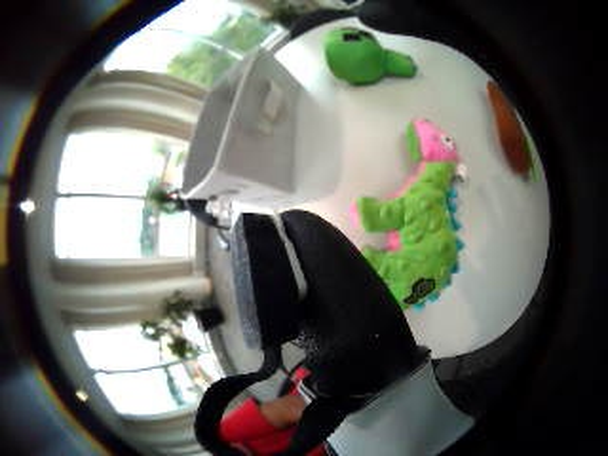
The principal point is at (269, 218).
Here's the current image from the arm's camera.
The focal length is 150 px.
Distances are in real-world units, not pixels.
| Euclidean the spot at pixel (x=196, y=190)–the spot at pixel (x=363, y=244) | 30 cm |
